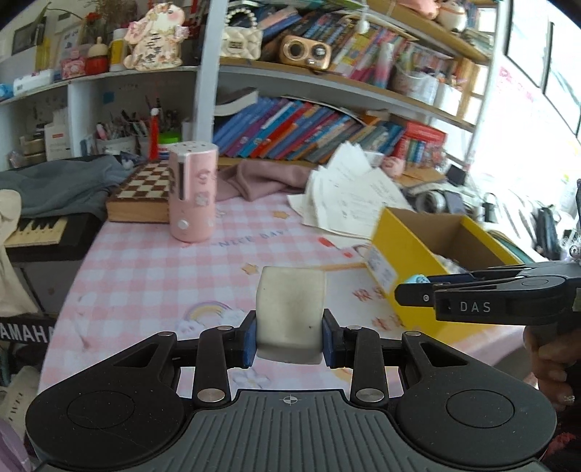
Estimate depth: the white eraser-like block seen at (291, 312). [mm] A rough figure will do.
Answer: 136 millimeters
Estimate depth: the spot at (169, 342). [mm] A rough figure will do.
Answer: 85 millimeters
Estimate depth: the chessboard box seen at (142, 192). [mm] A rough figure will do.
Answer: 485 millimeters
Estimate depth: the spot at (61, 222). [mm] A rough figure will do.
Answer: 402 millimeters
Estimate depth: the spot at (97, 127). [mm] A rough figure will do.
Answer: 620 millimeters
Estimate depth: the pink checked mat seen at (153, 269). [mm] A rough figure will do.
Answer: 387 millimeters
